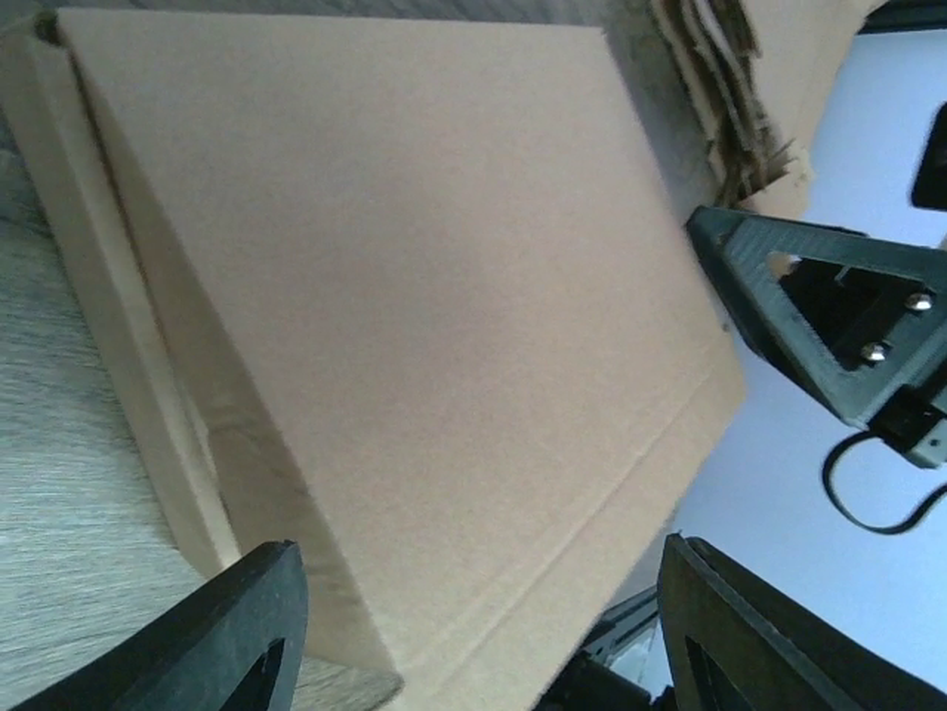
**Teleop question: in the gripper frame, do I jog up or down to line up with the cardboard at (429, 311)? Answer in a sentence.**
The gripper should go up.

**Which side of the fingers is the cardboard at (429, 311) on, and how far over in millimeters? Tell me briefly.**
About 12 mm to the left, I think.

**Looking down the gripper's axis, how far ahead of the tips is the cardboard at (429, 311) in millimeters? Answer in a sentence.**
I'd say 57 mm.

